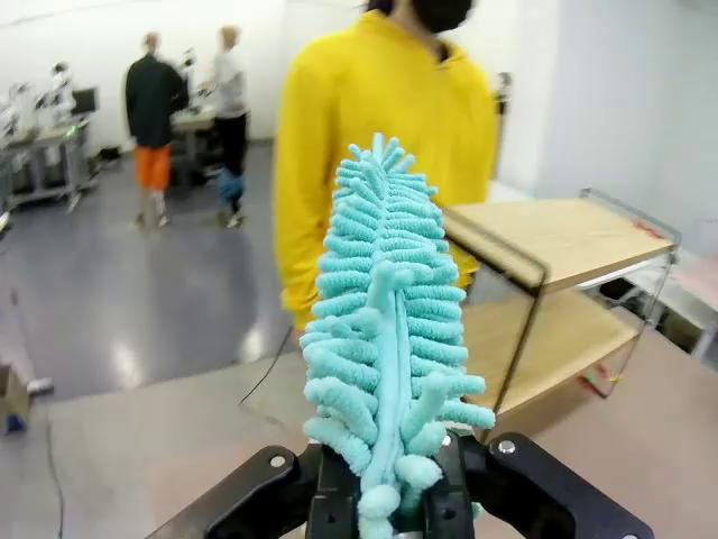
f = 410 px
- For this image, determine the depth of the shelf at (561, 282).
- Estimated at 0.37m.
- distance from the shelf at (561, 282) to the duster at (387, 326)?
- Roughly 0.31m.
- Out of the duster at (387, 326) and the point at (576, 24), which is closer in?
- Closer: the duster at (387, 326)
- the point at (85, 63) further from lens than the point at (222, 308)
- Yep.
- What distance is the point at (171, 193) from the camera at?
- Maybe 3.89m.
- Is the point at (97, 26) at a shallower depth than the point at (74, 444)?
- Nope.
